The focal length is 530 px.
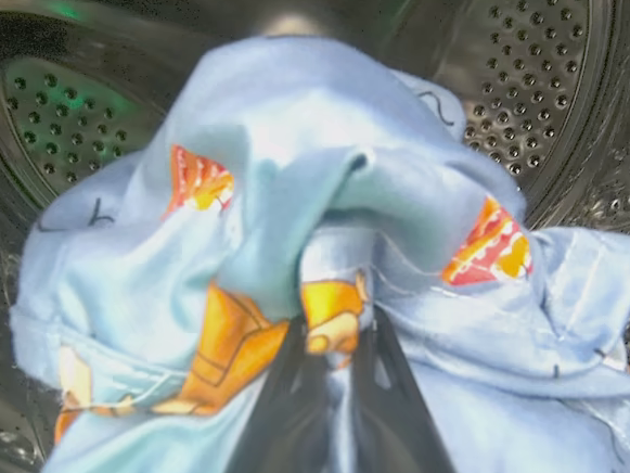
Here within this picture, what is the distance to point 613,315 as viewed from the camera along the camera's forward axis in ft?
0.348

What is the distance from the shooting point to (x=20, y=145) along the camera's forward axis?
396 mm

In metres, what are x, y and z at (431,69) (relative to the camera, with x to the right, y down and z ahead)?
(0.088, -0.126, 0.397)

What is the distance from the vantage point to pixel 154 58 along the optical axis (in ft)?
1.246

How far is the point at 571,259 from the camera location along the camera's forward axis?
4.18 inches

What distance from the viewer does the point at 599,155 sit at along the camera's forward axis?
391mm

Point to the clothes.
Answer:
[313,163]

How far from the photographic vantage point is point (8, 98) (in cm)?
38.0

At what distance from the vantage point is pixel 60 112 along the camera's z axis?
394mm

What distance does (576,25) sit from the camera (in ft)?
1.216

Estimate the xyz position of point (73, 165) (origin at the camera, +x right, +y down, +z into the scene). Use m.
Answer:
(-0.181, -0.053, 0.411)
